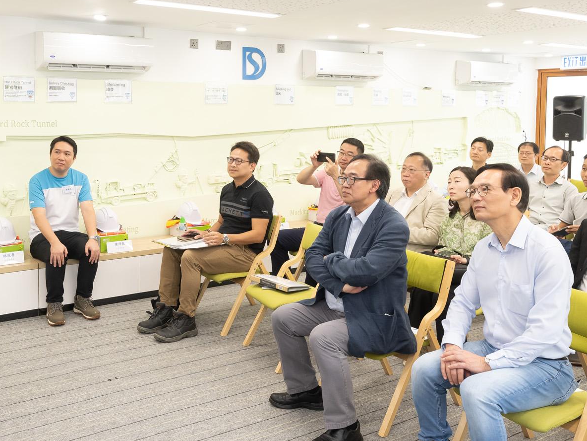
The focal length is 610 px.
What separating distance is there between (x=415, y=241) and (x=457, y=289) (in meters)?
1.76

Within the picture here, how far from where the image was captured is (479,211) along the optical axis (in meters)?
2.90

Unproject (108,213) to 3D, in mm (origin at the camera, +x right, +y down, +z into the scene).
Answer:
(-1775, -67, 5610)

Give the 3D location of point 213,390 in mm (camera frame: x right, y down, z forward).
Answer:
(-528, 1031, 3883)

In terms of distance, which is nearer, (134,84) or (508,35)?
(134,84)

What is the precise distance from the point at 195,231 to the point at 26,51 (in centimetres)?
230

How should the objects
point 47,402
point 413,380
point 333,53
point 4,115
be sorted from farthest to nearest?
1. point 333,53
2. point 4,115
3. point 47,402
4. point 413,380

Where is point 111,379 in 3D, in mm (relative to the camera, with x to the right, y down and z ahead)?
(-1193, 1011, 3925)

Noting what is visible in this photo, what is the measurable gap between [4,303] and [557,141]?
347 inches

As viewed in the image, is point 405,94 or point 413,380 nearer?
point 413,380

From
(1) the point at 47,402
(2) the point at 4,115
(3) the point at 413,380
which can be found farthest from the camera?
(2) the point at 4,115

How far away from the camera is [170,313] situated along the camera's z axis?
4.96 meters

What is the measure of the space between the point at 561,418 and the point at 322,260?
1.31 meters

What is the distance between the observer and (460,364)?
282 centimetres

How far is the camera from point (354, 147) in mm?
5183

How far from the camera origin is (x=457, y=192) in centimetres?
489

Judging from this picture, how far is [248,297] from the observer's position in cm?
544

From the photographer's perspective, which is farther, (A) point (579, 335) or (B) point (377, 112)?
(B) point (377, 112)

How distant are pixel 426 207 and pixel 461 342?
2044mm

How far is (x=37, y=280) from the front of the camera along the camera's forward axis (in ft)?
16.5

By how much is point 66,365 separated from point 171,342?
2.77 feet

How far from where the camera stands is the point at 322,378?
338 centimetres

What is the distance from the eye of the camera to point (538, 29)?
24.1 feet
